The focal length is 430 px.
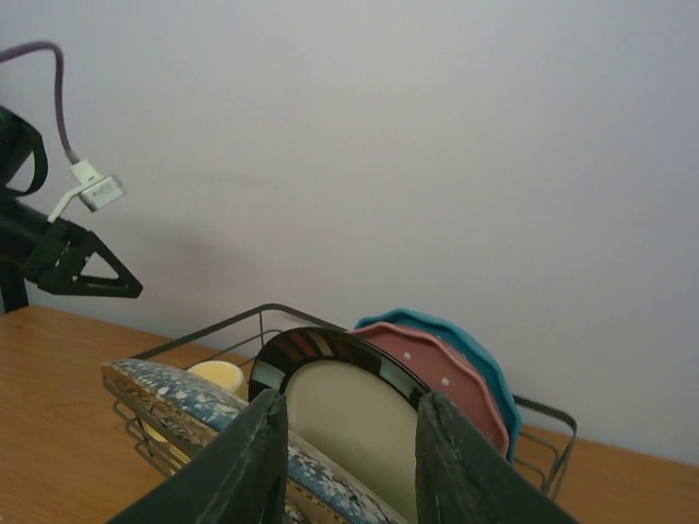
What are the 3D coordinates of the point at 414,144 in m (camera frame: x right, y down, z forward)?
(0.079, -0.138, 0.513)

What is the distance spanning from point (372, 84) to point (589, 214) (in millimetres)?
289

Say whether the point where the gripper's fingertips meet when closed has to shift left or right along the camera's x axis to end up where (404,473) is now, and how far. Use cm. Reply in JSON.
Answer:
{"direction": "right", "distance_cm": 3.8}

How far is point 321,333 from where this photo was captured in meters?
0.311

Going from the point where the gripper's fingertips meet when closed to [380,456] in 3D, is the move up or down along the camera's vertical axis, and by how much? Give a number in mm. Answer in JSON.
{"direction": "down", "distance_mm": 114}

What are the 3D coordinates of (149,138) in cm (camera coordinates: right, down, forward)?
(-29.8, -18.2, 63.3)

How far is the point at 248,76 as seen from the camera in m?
0.557

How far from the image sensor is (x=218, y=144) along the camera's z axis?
0.599m

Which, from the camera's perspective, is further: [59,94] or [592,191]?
[59,94]

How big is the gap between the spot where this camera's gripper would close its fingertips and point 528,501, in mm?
47

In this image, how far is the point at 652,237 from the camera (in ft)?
1.509

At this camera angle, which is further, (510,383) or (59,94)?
(59,94)

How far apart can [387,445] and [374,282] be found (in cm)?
28.9

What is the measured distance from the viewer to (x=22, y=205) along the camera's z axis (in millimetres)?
409

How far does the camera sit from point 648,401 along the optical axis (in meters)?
0.509

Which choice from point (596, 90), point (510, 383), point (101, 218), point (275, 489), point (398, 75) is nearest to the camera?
point (275, 489)

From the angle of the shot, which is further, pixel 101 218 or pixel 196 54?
pixel 101 218

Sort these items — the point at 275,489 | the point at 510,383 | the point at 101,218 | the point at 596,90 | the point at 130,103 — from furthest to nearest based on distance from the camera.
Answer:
the point at 101,218
the point at 130,103
the point at 510,383
the point at 596,90
the point at 275,489

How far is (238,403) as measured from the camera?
0.184 metres

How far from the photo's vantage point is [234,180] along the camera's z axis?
1.990 ft

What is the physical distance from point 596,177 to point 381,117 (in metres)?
0.251

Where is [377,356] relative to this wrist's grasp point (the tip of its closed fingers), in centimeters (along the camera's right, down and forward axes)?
(1.8, 3.2, 19.2)

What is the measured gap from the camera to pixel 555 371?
535 millimetres

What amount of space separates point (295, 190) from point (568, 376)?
16.72 inches

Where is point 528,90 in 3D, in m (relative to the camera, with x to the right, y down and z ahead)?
(0.194, -0.184, 0.459)

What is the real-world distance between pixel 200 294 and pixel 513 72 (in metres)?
0.540

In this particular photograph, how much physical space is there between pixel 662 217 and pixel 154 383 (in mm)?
507
